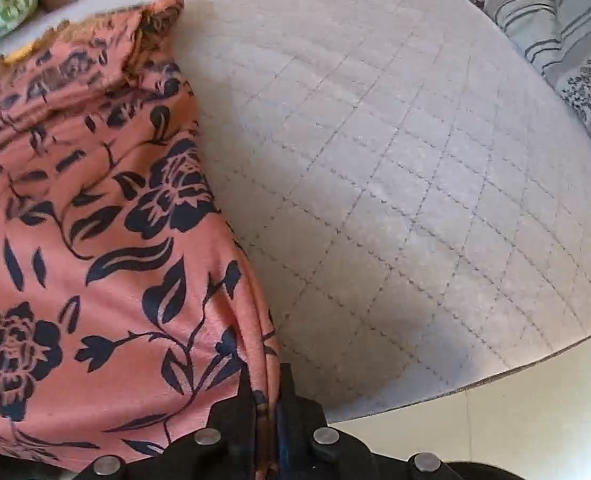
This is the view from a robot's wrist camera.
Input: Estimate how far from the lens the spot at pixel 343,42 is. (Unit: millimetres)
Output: About 281 millimetres.
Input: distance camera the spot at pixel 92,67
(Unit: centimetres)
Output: Estimated at 23.2 centimetres.
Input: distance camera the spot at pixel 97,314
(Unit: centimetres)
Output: Roughly 13.4 centimetres from the viewpoint.
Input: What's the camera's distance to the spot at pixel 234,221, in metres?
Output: Its depth is about 0.184 metres.
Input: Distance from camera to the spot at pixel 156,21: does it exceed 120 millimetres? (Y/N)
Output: Y
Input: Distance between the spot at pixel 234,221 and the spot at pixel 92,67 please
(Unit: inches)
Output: Somewhere around 8.8 inches.
